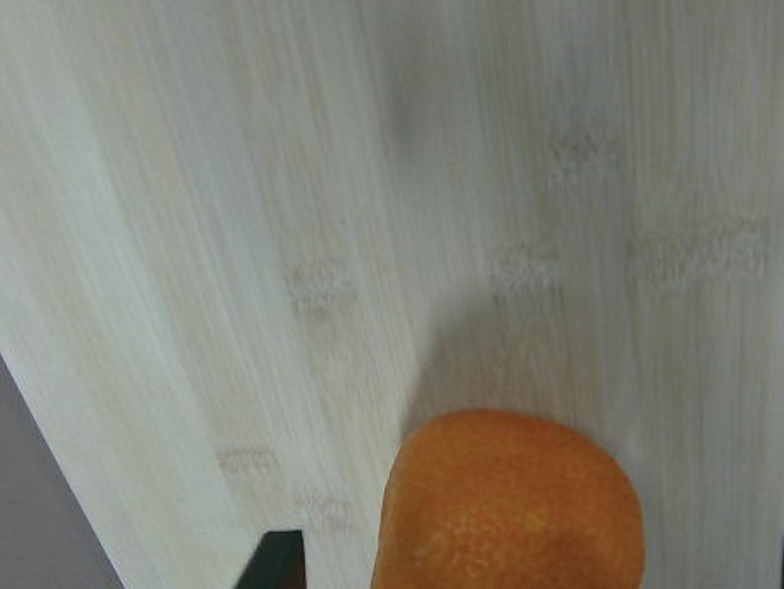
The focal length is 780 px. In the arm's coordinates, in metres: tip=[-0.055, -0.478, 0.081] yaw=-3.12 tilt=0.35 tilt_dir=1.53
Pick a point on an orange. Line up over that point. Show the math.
Orange: at (511, 559)
Going straight down, the gripper lands at: (525, 349)
Error right in the picture ≈ -0.005 m
Error up in the picture ≈ -0.021 m
Picture right, in the arm's axes = (cos(yaw), sin(yaw)) = (cos(-3.12), sin(-3.12)) = (-1.000, -0.022)
Picture up, in the arm's axes = (-sin(yaw), cos(yaw)) = (0.022, -1.000)
Move = error right · picture right + error up · picture up = -0.005 · (-1.000, -0.022) + (-0.021) · (0.022, -1.000) = (0.005, 0.021) m
New position = tip + move = (-0.055, -0.478) + (0.005, 0.021) = (-0.050, -0.457) m
Distance to move = √(0.005² + 0.021²) = 0.022 m
Lined up already (within 0.02 m)? 0.022 ≥ 0.02, so no
